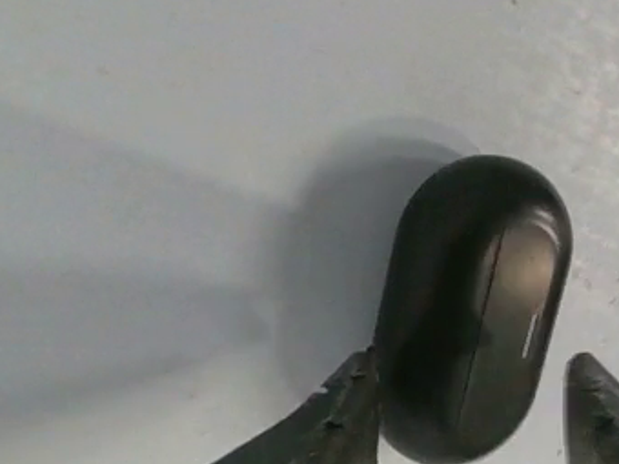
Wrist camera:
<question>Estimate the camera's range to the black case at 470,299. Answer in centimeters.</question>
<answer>15</answer>
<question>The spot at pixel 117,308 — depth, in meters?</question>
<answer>0.15</answer>
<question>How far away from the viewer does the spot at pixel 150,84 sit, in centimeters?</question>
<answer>14</answer>
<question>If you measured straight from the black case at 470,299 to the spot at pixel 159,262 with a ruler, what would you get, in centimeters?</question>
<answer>6</answer>
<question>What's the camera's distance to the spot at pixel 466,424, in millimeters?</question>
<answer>155</answer>
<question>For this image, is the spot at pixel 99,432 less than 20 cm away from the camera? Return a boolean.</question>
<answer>True</answer>
